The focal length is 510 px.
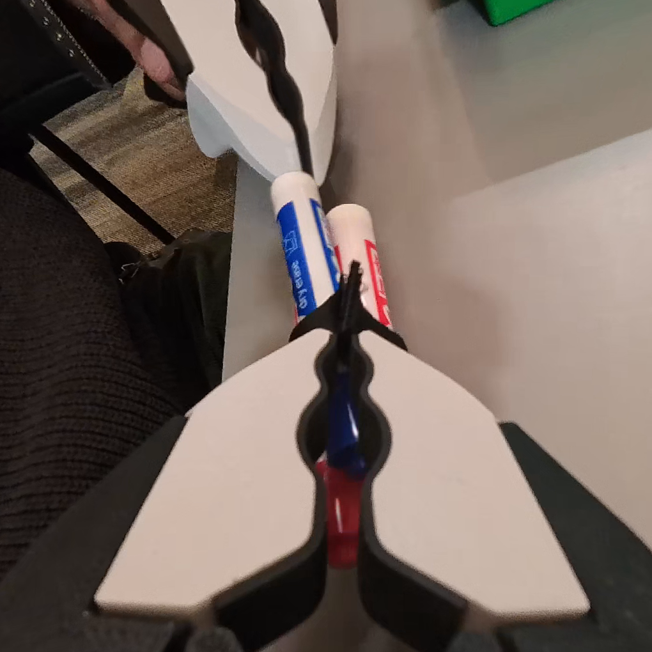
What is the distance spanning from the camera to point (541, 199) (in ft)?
0.619

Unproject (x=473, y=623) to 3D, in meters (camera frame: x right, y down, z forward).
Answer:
(0.019, 0.038, 0.061)

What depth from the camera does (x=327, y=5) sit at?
21.3cm

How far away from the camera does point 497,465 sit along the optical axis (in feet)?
0.276

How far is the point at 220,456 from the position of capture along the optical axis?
3.42 inches

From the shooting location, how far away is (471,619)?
0.061 m

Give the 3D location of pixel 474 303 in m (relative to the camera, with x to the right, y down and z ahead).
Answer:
(0.053, -0.007, 0.181)

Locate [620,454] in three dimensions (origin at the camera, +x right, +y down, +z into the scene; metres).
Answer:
(0.082, 0.036, 0.137)

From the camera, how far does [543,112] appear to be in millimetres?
208

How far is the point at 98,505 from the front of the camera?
0.255ft

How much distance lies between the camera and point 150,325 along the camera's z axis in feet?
1.087

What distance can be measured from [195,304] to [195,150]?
149.1 centimetres

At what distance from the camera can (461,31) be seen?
0.832 ft

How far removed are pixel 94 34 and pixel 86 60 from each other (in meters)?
0.016
